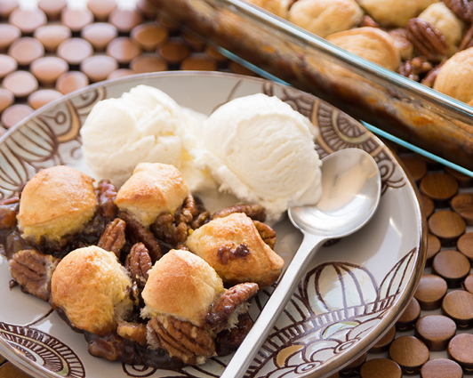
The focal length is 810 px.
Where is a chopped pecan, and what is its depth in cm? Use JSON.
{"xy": [181, 339], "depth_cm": 32.3}
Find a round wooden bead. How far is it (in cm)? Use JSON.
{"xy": [409, 353], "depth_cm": 34.7}
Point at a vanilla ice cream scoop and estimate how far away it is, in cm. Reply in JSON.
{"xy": [139, 134], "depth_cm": 39.0}
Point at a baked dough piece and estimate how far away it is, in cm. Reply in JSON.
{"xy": [236, 251], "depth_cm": 34.5}
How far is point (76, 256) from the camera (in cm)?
33.6
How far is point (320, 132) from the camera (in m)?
0.411
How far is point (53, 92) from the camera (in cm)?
44.9
